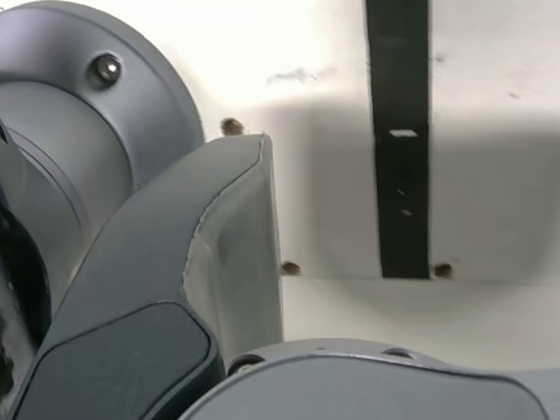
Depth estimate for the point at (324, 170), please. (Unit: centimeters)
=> It's 19.5 cm away.
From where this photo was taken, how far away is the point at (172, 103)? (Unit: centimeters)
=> 17.9 cm or so.
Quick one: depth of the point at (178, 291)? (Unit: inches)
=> Estimated at 3.0 in.
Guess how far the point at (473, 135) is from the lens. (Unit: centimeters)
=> Approximately 17.7 cm.
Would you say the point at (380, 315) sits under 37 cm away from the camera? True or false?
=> true
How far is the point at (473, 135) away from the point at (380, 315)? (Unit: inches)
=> About 3.8 in apart.
